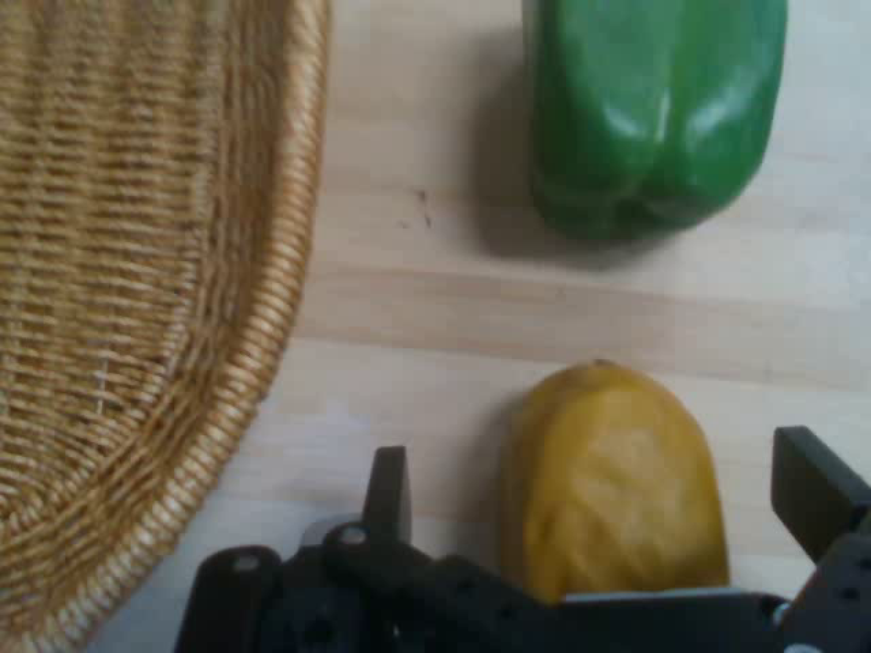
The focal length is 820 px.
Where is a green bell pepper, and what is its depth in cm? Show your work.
Location: (653, 110)
Opposite edges: (531, 119), (772, 119)
Size in the image = 772 - 531 = 241 px
Real size ≈ 5.9 cm
Distance = focal length × real size / size in the image = 820 × 5.9 / 241 = 20.1 cm
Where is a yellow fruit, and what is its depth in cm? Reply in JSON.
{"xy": [613, 476], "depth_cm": 18.2}
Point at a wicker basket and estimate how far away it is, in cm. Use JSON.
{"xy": [138, 272], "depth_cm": 24.6}
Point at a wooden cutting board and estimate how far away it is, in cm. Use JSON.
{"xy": [410, 313], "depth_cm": 24.7}
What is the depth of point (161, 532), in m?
0.185
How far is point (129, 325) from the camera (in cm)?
24.3
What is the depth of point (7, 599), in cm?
22.4
